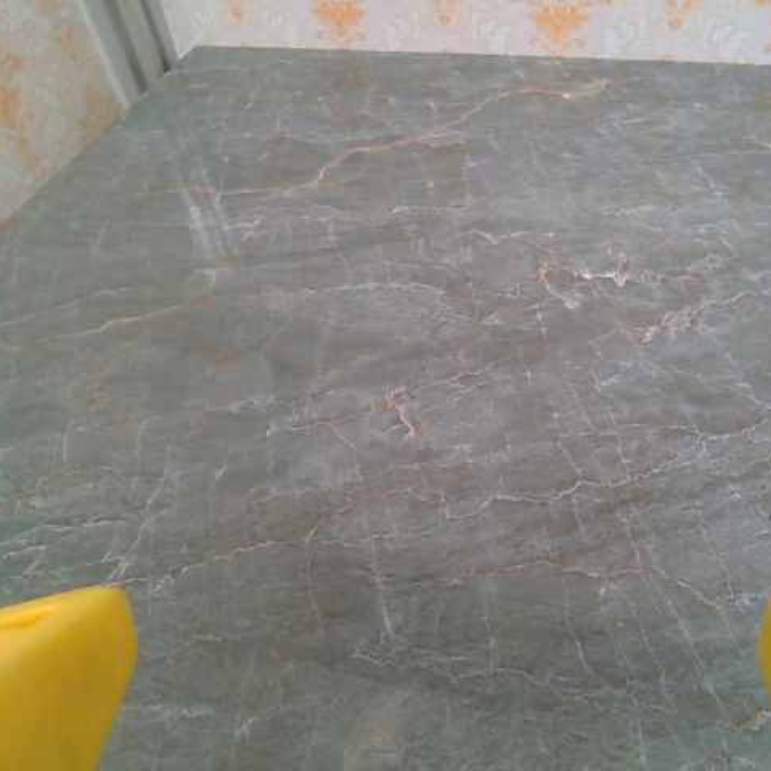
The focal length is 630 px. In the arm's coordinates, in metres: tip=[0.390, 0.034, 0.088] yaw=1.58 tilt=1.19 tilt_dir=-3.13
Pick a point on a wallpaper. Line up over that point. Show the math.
Wallpaper: at (23, 95)
Going straight down, the gripper lands at: (454, 748)
Offset right in the picture ≈ -0.249 m
Offset up in the picture ≈ 0.334 m
Picture right, in the arm's axes = (cos(yaw), sin(yaw)) = (cos(1.58), sin(1.58)) = (-0.009, 1.000)
Picture up, in the arm's axes = (-sin(yaw), cos(yaw)) = (-1.000, -0.009)
Move = offset right × picture right + offset up × picture up = -0.249 × (-0.009, 1.000) + 0.334 × (-1.000, -0.009) = (-0.332, -0.252) m
Goal = tip + move = (0.390, 0.034) + (-0.332, -0.252) = (0.058, -0.218) m
Distance to move = √((-0.332)² + (-0.252)²) = 0.417 m
Lined up before moving (within 0.02 m)? 0.417 ≥ 0.02, so no
